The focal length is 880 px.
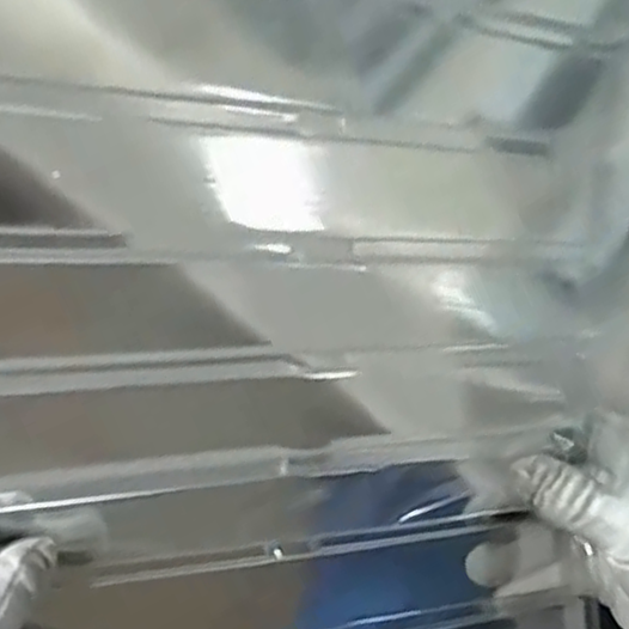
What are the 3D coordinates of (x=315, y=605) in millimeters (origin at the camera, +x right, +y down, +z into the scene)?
(0, 193, 558)

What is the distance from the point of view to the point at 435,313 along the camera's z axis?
517 mm

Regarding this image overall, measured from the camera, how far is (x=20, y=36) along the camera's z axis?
0.58 m

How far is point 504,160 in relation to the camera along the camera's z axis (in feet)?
1.57

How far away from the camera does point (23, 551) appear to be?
278 mm

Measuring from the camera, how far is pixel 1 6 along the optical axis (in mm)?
571

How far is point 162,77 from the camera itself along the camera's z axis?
1.882ft

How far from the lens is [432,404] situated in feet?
1.67

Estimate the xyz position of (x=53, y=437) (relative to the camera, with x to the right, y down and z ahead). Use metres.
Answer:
(-0.155, 0.074, 0.519)

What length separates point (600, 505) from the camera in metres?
0.37

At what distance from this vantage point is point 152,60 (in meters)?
0.57

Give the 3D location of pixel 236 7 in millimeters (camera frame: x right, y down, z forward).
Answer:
(-44, -165, 538)
